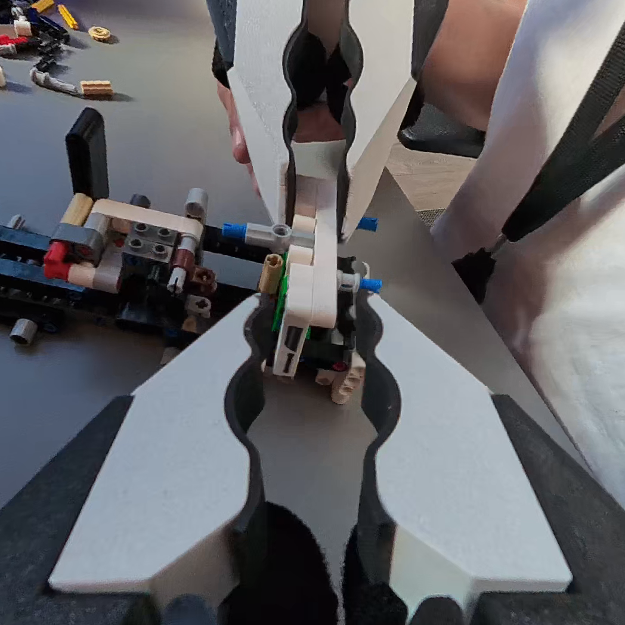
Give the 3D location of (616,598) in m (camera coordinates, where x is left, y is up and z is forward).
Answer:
(-0.039, -0.037, 0.058)

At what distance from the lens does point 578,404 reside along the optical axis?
0.235 metres

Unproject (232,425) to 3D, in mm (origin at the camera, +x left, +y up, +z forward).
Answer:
(15, -21, 87)

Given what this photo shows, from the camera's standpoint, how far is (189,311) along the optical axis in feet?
0.622

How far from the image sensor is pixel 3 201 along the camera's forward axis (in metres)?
0.229

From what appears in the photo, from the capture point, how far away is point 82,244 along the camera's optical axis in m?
0.165

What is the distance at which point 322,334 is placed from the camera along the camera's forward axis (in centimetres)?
18.7

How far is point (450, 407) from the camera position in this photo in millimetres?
91

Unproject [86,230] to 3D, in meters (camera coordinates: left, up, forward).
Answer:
(0.077, 0.026, 0.168)

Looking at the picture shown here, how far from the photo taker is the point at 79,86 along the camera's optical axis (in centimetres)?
29.5

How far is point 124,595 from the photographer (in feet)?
0.194

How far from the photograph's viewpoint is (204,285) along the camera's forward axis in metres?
0.179
